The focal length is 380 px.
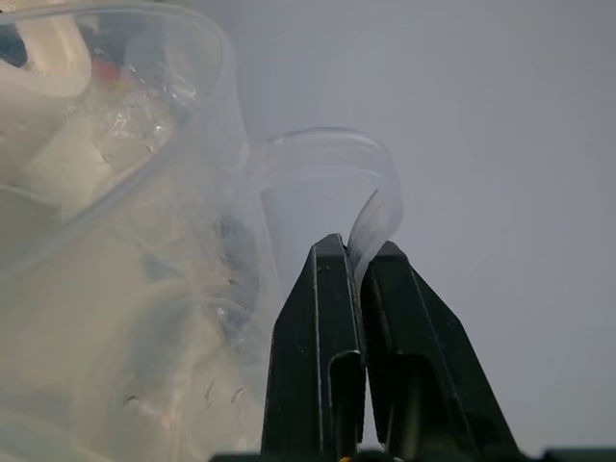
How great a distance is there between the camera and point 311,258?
8.1 centimetres

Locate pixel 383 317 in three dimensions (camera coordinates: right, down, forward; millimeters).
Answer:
(14, 15, 66)

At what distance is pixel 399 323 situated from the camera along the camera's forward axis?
0.064 m

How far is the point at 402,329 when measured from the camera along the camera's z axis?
0.208 feet

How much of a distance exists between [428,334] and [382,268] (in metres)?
0.016

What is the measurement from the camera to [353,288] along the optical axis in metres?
0.070

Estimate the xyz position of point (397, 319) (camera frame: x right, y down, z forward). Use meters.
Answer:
(0.016, 0.015, 0.065)

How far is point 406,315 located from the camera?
0.217 ft

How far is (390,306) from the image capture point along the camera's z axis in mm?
68

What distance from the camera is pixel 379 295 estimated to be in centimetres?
7.0

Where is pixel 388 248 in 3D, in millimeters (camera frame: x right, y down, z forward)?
(18, 4, 80)

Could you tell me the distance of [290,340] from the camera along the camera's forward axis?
0.065 meters

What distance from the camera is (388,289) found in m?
0.071
